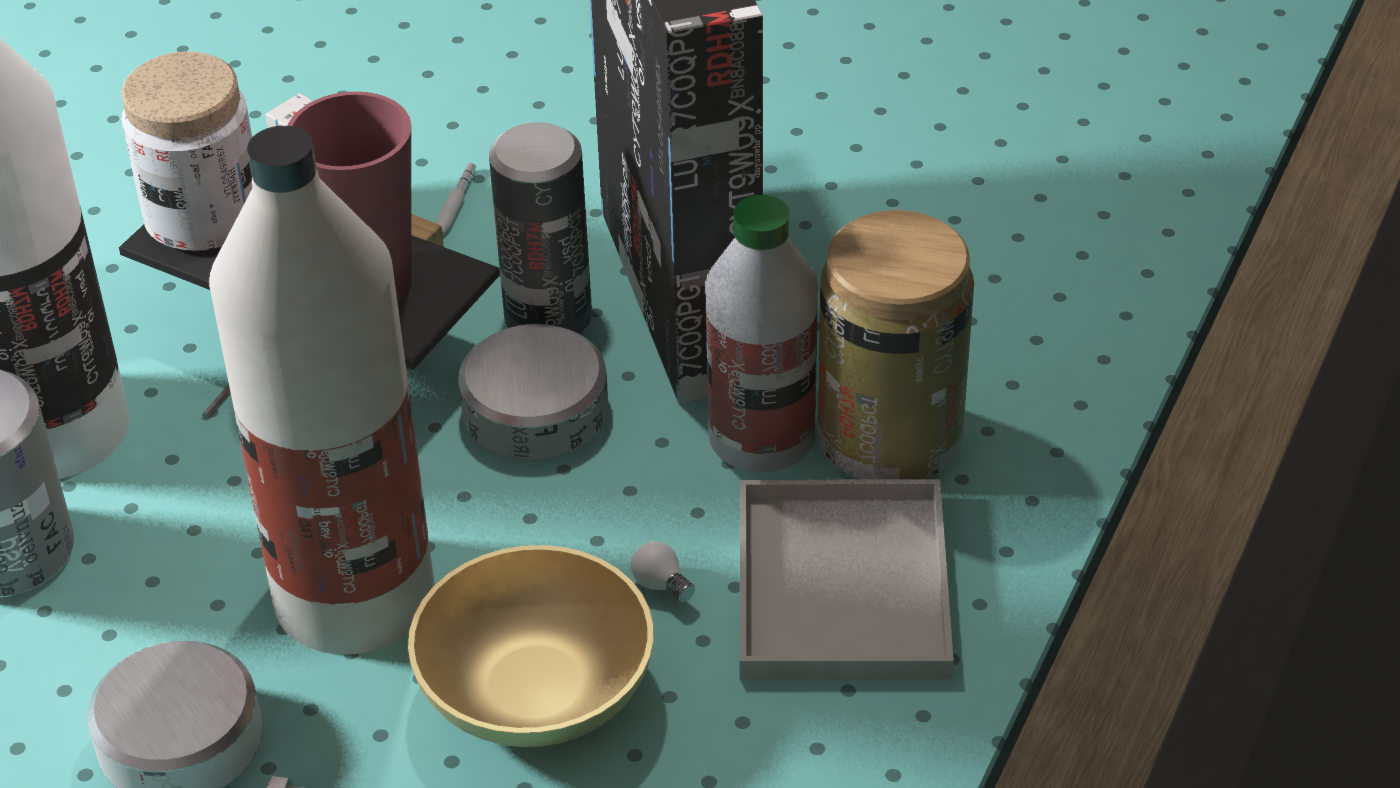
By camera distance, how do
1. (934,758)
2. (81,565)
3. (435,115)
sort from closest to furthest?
(934,758)
(81,565)
(435,115)

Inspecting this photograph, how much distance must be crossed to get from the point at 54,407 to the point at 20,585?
0.103 metres

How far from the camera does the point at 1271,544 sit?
2.188 feet

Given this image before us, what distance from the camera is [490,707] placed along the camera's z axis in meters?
1.358

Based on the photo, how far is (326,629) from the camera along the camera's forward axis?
54.26 inches

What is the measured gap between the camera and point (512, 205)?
4.870 ft

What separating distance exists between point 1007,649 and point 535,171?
14.74 inches

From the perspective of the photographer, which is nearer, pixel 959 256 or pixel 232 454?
pixel 959 256

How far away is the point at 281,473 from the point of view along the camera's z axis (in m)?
1.300

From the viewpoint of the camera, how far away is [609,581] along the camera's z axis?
4.532 ft

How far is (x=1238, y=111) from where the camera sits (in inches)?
67.36

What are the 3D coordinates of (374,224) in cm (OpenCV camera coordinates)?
(-18.0, -9.4, 144.2)

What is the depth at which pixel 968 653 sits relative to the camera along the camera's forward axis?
138.4cm

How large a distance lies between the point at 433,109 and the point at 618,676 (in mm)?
513

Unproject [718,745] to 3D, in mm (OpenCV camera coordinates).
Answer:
(10, 181, 1343)

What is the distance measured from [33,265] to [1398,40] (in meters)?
2.331

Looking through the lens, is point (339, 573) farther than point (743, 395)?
No
